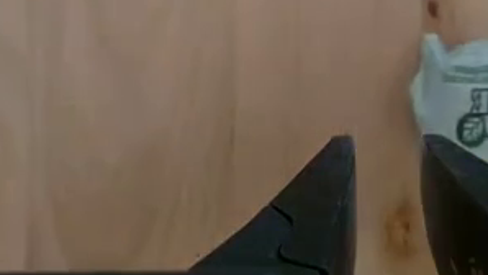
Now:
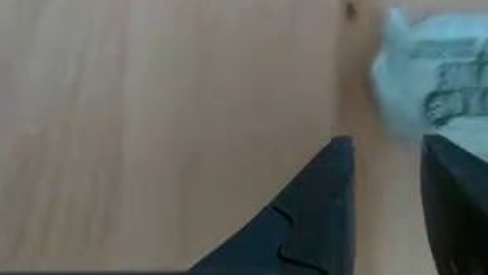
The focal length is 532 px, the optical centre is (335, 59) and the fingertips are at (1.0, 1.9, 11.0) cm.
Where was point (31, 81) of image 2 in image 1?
[157, 81]
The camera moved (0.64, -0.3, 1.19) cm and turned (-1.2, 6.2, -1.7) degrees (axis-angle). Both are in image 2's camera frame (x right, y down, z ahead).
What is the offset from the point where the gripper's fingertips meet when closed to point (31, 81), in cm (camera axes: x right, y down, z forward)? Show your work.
Match in image 1: (157, 81)
Lens distortion: small
Corrected for the turn = (157, 81) rotated by (1.2, -6.2, 1.7) degrees = (90, 64)
Shift in x = 90 - 31 = 59 px
Pixels from centre = 90 - 335 = -245 px
Depth = (focal length × move right - pixels from centre × move ahead) / shift = (532 × 0.64 - (-245) × 1.19) / 59 = (340.48 - (-291.55)) / 59 = 632.03 / 59 = 10.7 cm
Right of the camera = (x - centre x) × depth / focal length = (31 - 335) × 10.7 / 532 = -6.1 cm
Down from the camera = (y - centre y) × depth / focal length = (81 - 59) × 10.7 / 532 = 0.4 cm
Offset = (right, down, depth) - fingertips = (-6.1, 0.4, 10.7) - (1.0, 1.9, 11.0) = (-7.1, -1.5, -0.3) cm
Between the fingers? no
